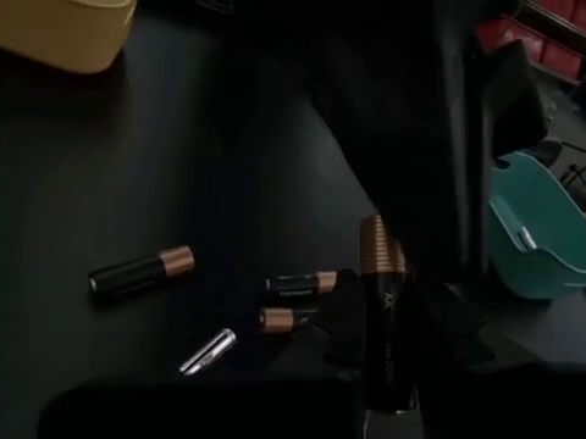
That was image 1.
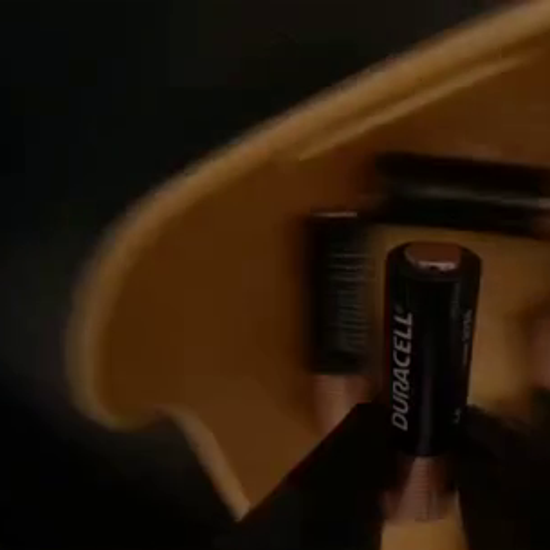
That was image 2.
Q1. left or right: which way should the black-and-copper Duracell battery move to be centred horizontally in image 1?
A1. right

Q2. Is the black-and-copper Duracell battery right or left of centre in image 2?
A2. right

